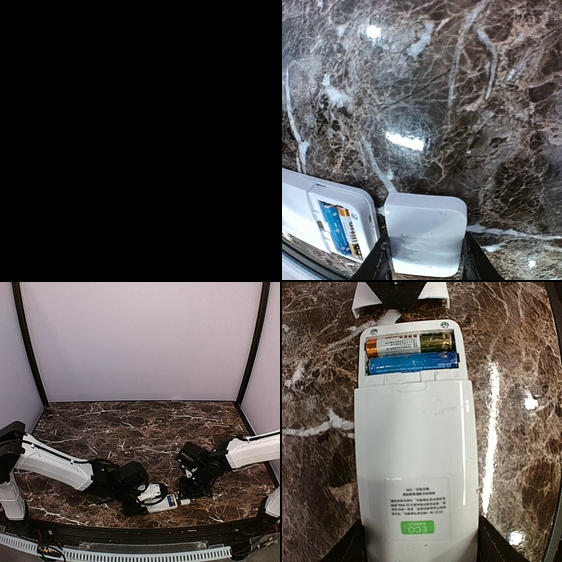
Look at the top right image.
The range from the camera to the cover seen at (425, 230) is 0.08 metres.
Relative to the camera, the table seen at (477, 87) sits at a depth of 0.07 metres.
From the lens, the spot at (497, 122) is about 0.07 metres away.
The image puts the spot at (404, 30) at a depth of 0.07 metres.
